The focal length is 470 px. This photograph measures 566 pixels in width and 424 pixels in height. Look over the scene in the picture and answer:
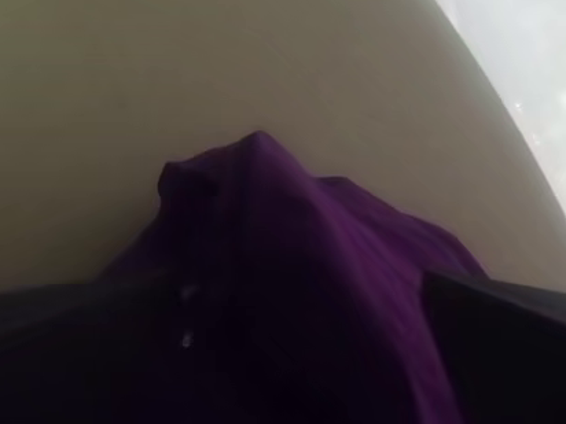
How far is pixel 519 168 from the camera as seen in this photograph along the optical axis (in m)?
0.370

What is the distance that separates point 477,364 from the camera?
0.086 meters

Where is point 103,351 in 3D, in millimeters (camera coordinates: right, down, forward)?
(-34, 28, 84)

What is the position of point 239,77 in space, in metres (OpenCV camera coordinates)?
(-0.029, -0.087, 0.297)

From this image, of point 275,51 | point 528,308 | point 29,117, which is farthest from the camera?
point 275,51

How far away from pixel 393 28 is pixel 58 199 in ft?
0.954

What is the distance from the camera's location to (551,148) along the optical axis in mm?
585

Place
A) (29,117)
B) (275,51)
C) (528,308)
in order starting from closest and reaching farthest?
(528,308) → (29,117) → (275,51)

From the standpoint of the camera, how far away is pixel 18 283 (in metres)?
0.214

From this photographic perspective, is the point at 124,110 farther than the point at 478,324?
Yes

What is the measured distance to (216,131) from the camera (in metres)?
0.280

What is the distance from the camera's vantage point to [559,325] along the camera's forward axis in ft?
0.201

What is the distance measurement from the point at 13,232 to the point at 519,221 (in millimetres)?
358

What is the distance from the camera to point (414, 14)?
38.3 cm

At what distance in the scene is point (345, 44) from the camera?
34.0 centimetres

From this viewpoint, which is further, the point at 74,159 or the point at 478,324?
the point at 74,159

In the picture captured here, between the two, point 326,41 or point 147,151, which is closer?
point 147,151

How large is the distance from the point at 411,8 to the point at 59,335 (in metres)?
0.403

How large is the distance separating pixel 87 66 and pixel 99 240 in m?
0.108

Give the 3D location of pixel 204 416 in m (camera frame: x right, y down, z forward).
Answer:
(-0.040, 0.103, 0.219)

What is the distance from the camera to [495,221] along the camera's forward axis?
0.340 meters

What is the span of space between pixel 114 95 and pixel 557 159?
581mm

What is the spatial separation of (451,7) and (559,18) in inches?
7.33
